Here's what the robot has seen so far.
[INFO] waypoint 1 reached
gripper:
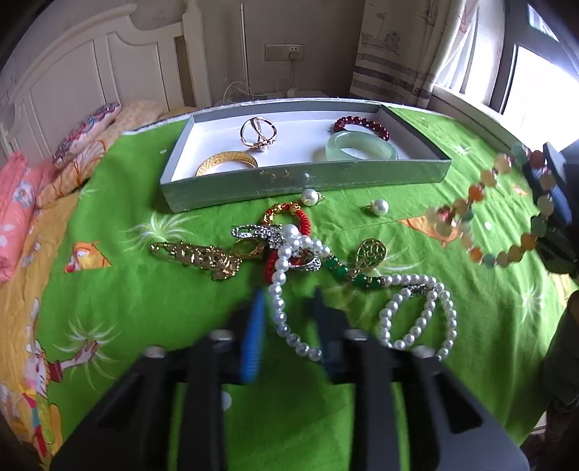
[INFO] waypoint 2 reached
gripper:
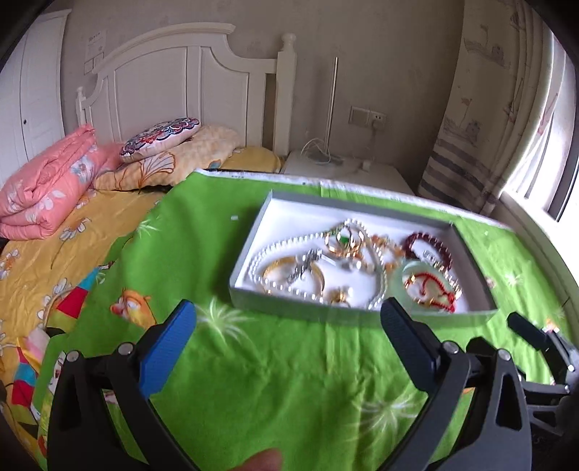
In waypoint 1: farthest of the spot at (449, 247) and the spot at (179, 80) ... the spot at (179, 80)
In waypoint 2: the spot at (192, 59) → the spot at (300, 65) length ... 0.515 meters
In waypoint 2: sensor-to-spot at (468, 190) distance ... 0.604 meters
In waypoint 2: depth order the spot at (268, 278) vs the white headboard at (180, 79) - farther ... the white headboard at (180, 79)
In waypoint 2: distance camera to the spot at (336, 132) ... 0.926 meters
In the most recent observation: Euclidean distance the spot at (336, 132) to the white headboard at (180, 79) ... 0.811 meters
